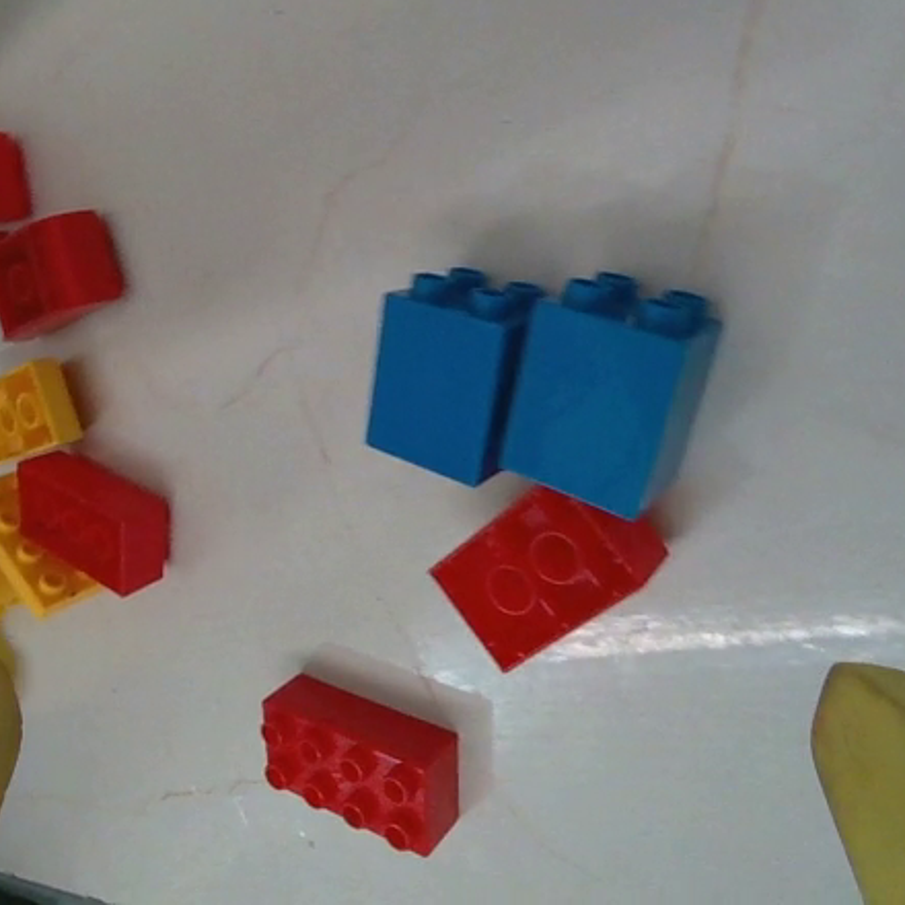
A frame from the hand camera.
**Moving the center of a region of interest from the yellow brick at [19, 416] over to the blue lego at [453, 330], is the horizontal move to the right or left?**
right

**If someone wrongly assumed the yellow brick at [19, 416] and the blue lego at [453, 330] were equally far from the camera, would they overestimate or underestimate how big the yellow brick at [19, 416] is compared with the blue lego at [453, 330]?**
underestimate

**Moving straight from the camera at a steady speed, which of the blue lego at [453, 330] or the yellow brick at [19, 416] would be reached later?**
the yellow brick

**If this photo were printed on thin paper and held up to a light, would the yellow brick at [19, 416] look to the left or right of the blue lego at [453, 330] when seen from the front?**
left

